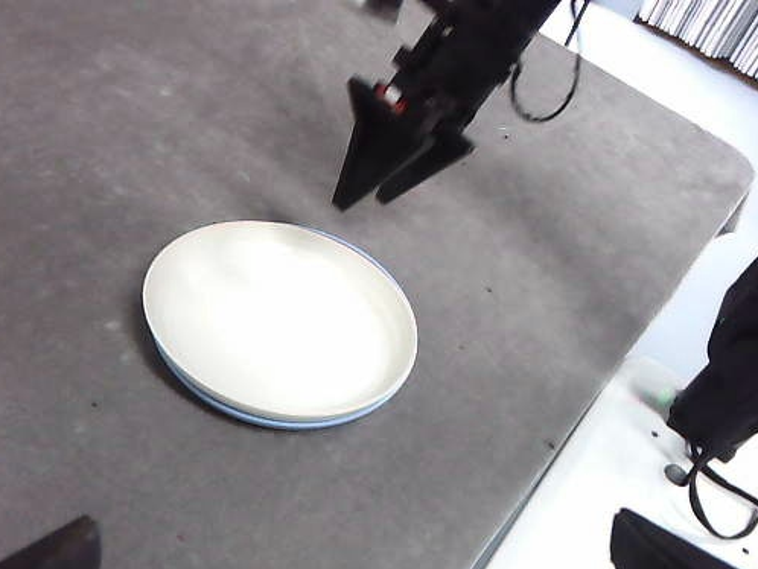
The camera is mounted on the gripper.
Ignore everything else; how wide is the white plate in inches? 7.9 in.
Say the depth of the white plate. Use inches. 21.1 in.
